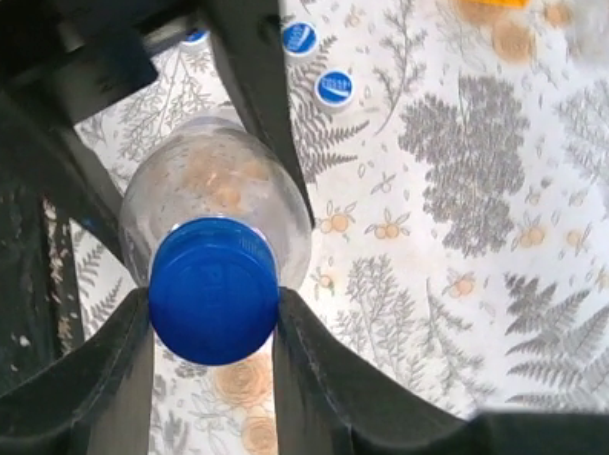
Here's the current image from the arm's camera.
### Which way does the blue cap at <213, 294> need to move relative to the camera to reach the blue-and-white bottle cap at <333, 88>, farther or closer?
farther

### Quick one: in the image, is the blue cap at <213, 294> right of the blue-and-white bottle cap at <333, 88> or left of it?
left

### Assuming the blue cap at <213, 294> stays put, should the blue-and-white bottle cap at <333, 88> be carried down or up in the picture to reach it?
down

